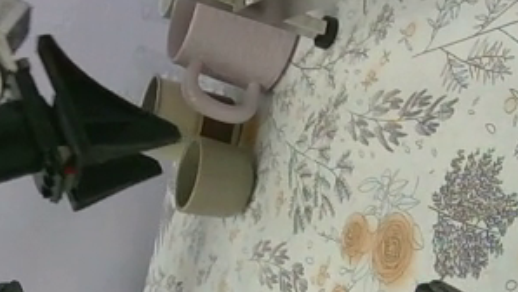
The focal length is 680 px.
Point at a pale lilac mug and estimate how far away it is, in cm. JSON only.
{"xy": [226, 46], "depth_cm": 53.2}
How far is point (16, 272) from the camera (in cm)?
84.7
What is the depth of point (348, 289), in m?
0.40
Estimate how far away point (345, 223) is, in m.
0.42
